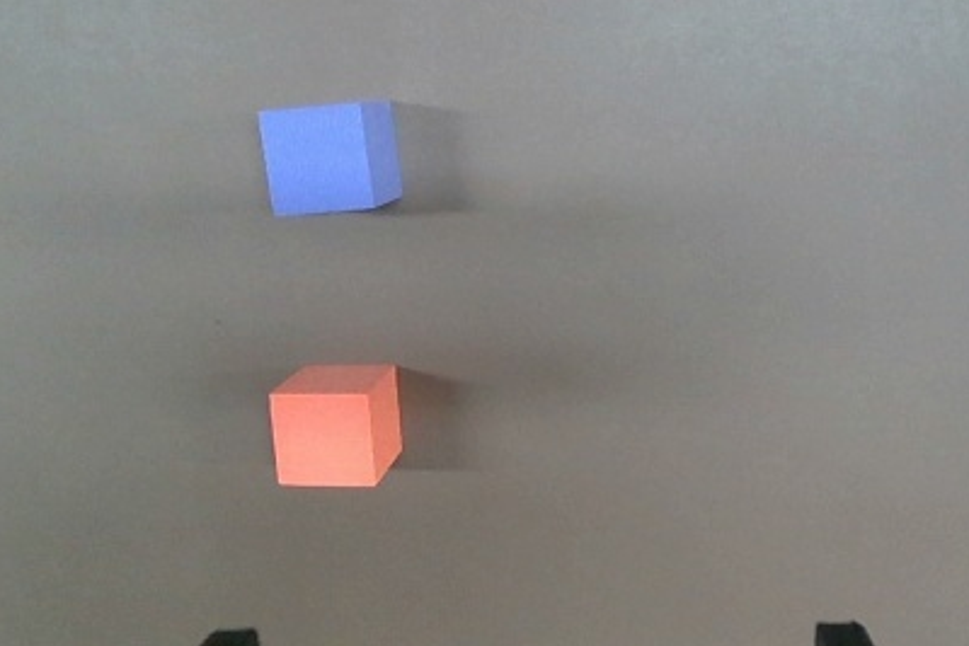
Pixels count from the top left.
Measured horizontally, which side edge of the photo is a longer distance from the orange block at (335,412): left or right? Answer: right
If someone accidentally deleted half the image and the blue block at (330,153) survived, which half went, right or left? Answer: right
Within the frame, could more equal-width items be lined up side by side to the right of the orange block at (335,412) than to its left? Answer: yes
